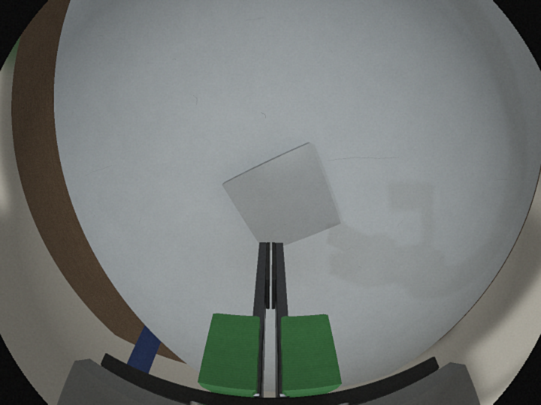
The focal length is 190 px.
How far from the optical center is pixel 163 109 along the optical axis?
12.6 cm

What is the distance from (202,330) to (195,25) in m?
0.429

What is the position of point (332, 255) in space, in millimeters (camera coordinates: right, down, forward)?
(64, 55, 181)

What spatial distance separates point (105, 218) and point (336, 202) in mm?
277

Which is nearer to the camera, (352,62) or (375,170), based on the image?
(352,62)

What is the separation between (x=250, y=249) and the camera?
0.181 m

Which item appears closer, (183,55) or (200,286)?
(183,55)

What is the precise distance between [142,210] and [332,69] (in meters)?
0.221

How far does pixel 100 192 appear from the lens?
6.40 inches

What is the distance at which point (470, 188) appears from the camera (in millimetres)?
137

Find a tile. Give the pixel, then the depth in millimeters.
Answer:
(284,197), 149 millimeters

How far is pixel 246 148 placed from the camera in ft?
0.457

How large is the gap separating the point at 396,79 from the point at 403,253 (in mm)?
188

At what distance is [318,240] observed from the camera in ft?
0.567

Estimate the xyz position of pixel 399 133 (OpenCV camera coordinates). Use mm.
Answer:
(109, -59, 125)

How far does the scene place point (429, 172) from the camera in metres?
0.137

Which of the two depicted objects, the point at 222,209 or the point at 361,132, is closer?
the point at 361,132

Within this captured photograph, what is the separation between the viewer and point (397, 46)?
91 millimetres
